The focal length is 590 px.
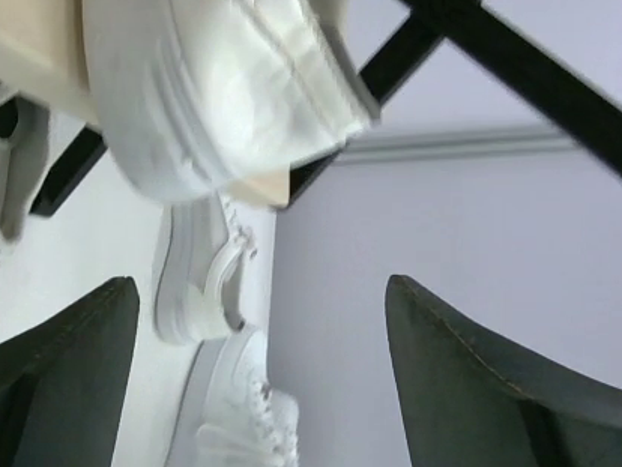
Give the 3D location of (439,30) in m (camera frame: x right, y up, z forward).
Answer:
(0.076, 0.121, 0.355)

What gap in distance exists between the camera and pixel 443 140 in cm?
91.2

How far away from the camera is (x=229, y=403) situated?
0.66m

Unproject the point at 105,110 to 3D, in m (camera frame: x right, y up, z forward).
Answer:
(-0.066, 0.040, 0.183)

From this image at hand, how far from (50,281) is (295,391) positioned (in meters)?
0.53

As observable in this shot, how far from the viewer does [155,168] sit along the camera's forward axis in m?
0.19

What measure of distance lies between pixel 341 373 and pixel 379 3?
544mm

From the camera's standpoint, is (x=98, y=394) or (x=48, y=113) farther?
(x=48, y=113)

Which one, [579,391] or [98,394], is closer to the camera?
[579,391]

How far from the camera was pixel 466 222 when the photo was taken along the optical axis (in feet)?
2.94

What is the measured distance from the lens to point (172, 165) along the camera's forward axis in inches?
7.41

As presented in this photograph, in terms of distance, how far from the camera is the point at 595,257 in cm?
83.4

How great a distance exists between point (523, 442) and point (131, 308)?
9.9cm

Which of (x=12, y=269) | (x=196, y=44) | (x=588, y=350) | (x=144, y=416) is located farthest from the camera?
(x=588, y=350)

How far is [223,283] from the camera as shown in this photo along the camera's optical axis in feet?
2.02

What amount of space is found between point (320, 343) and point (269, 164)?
2.456 ft

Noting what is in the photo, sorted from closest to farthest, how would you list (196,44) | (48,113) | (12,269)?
(196,44)
(48,113)
(12,269)

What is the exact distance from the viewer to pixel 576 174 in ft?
2.83

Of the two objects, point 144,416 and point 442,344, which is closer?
point 442,344

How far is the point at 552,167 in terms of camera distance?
87.3cm

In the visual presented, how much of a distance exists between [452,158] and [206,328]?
498 millimetres

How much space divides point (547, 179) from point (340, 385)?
0.43 metres

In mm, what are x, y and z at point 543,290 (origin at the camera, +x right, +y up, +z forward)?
(319, -78, 844)
